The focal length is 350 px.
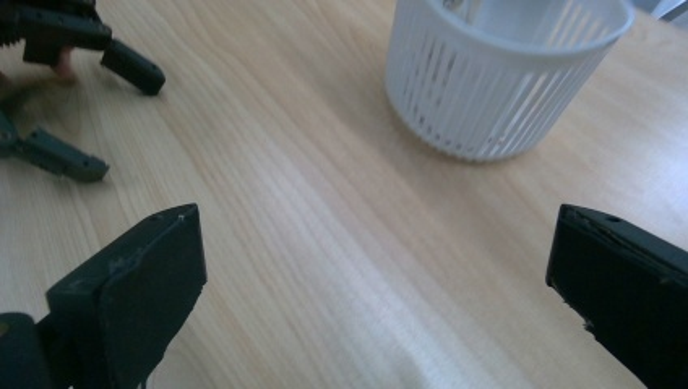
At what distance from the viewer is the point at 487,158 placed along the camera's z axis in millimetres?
226

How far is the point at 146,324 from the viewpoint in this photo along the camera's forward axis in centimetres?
6.4

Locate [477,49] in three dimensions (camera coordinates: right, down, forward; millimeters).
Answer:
(62, -67, 162)

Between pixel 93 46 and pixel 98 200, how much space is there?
108 mm

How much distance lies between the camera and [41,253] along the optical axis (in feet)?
0.640

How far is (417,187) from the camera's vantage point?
225 mm

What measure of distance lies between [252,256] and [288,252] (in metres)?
0.020

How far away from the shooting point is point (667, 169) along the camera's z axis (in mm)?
237

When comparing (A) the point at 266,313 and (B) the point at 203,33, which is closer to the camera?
(A) the point at 266,313

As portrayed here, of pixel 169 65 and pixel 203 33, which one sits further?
pixel 203 33

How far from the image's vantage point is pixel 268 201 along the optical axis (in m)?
0.216

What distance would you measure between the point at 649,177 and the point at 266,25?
32.1 cm

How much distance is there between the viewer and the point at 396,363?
0.552 ft

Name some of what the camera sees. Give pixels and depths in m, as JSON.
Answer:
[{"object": "basket", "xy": [502, 76], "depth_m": 0.168}]

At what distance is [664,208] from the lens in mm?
220

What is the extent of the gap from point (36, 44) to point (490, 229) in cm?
31.5

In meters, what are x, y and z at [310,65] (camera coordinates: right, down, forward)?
(-0.027, -0.106, 0.289)
